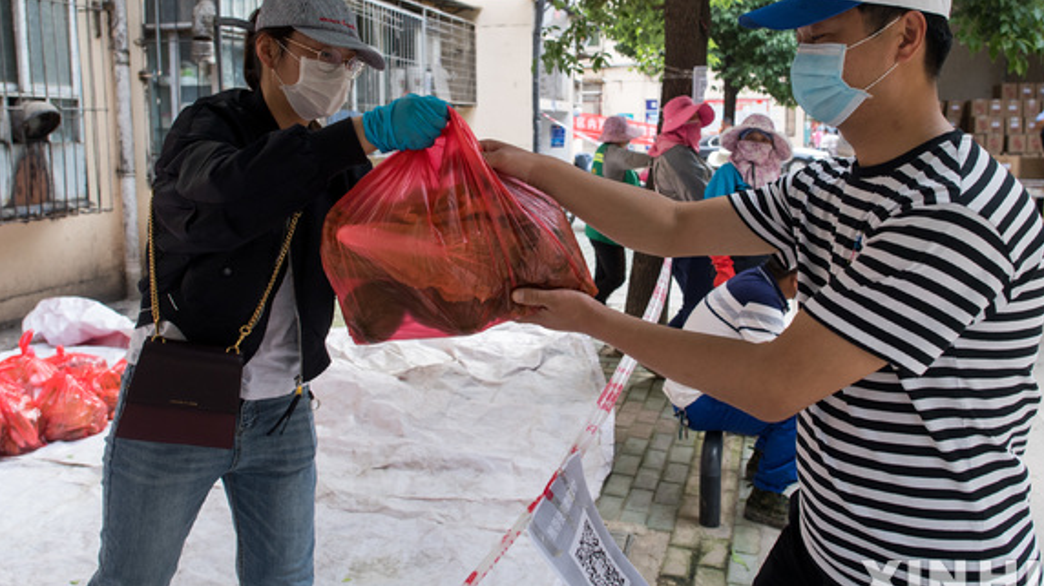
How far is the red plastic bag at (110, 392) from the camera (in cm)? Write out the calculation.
Endpoints: (123, 356), (109, 419)
True size ≈ 31.6 cm
Size in pixels = √((123 − 109)² + (419 − 356)²) = 65 px
Focal length ≈ 790 px
Distance = focal length × true size / size in pixels = 790 × 31.6 / 65 = 384.1 cm
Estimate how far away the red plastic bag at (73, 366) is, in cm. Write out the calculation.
Endpoints: (45, 360), (108, 366)
True size ≈ 31.7 cm
Size in pixels = √((108 − 45)² + (366 − 360)²) = 63 px
Distance = focal length × true size / size in pixels = 790 × 31.7 / 63 = 397.5 cm
